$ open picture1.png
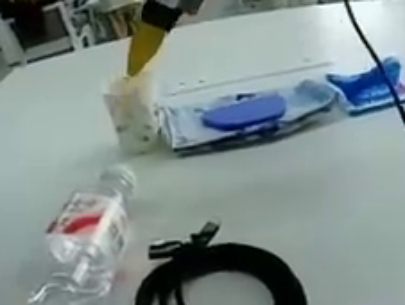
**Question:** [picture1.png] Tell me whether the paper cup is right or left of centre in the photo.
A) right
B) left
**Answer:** B

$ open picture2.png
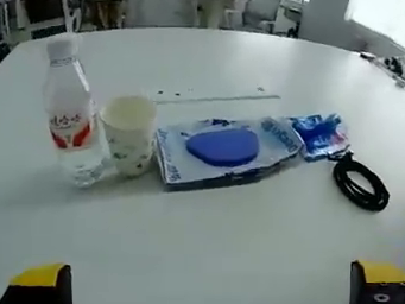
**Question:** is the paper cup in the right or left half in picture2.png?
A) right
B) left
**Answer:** B

